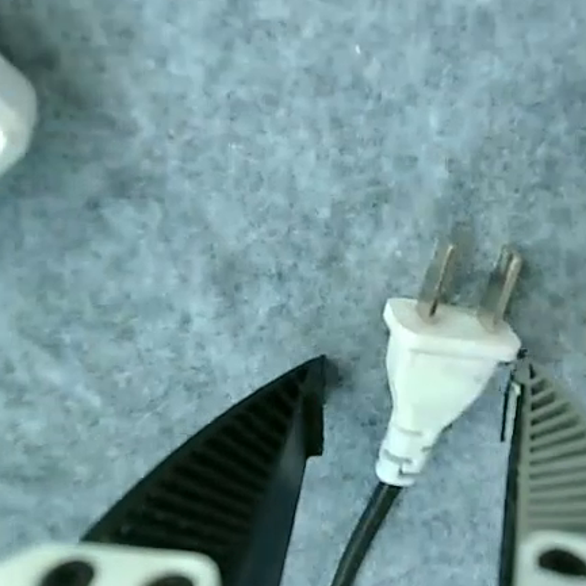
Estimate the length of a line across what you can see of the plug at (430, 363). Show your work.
Actual size ~ 2.1 cm
Endpoints: (386, 362), (497, 367)
Size in the image = sqrt((497 - 386)**2 + (367 - 362)**2) = 111 px
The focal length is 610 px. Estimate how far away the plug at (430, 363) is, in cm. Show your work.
Depth = focal length * actual size / size in the image = 610 * 2.1 / 111 = 11.5 cm
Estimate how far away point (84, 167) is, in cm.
9.6
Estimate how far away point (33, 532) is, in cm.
13.4
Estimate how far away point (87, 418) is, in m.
0.120
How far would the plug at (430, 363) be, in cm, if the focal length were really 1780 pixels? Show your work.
Depth = focal length * actual size / size in the image = 1780 * 2.1 / 111 = 33.7 cm
